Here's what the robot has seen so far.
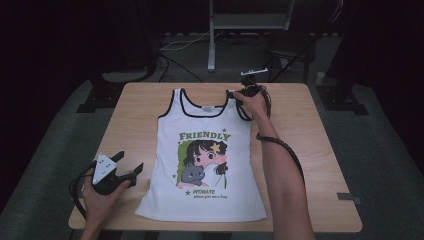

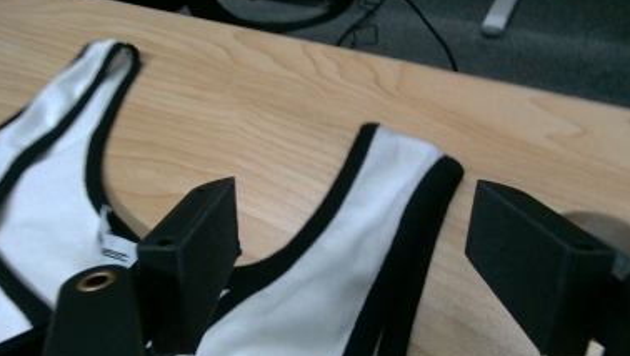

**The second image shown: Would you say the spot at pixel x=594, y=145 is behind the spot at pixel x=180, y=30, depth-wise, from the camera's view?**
no

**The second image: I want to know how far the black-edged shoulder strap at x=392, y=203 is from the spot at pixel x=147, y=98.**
approx. 17.6 cm

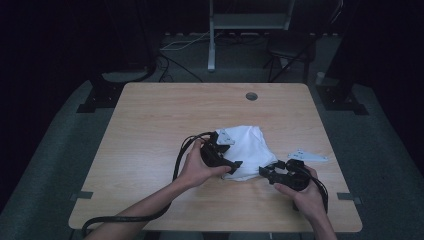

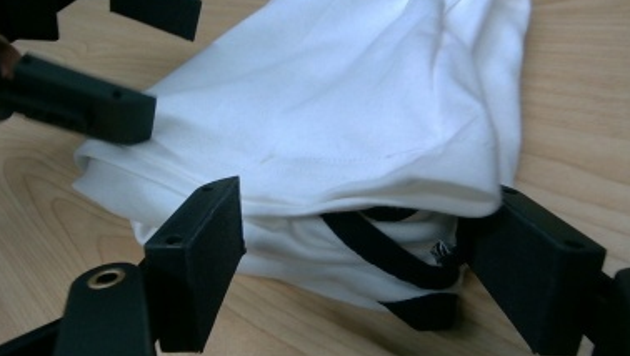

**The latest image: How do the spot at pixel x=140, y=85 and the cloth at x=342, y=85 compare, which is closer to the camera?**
the cloth at x=342, y=85

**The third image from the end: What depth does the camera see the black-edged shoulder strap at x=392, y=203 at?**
approx. 14.6 cm

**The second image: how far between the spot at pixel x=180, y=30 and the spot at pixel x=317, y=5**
approx. 134.5 cm

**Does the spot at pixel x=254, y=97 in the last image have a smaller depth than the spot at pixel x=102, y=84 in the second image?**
yes

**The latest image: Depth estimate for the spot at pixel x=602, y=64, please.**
approx. 14.9 cm

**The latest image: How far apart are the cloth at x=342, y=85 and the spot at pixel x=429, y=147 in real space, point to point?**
approx. 5.9 cm

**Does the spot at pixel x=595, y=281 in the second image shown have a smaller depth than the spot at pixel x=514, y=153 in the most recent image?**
yes

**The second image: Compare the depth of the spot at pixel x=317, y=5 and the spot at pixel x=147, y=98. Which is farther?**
the spot at pixel x=317, y=5

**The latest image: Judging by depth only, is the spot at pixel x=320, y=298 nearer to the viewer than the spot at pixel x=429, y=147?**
no

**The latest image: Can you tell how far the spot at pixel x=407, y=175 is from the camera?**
approx. 7.9 cm

